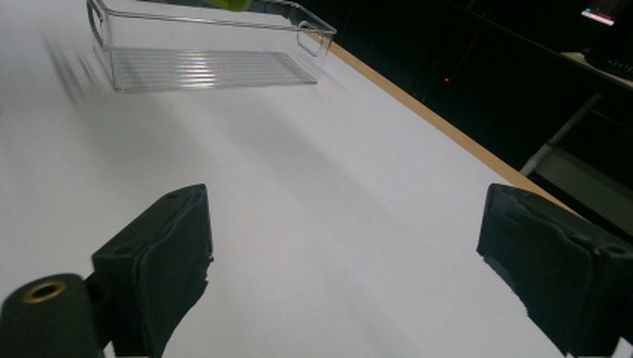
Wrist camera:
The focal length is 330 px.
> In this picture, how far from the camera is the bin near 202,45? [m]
0.421m
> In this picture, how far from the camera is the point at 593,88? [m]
0.895m
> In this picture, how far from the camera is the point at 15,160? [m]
0.214m
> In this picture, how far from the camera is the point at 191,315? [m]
0.175m
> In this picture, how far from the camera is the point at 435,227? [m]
0.295m
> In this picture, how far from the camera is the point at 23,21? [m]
0.341m
